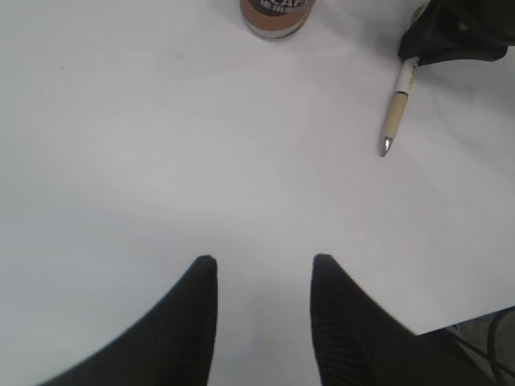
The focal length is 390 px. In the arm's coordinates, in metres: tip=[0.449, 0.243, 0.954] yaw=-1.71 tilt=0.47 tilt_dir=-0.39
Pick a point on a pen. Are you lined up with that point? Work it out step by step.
Pen: at (397, 108)
Spot straight below the gripper: (230, 241)
Gap right in the image ≈ 0.133 m
Gap up in the image ≈ 0.109 m
Image right, in the arm's axes = (cos(yaw), sin(yaw)) = (cos(-1.71), sin(-1.71)) = (-0.139, -0.990)
Image up, in the arm's axes = (-sin(yaw), cos(yaw)) = (0.990, -0.139)
Move = gap right * image right + gap up * image up = 0.133 * (-0.139, -0.990) + 0.109 * (0.990, -0.139) = (0.089, -0.147) m
Target = tip + move = (0.449, 0.243) + (0.089, -0.147) = (0.538, 0.096) m
Length of the move = sqrt(0.089^2 + (-0.147)^2) = 0.172 m
Lined up (within 0.02 m)? 0.172 >= 0.02, so no
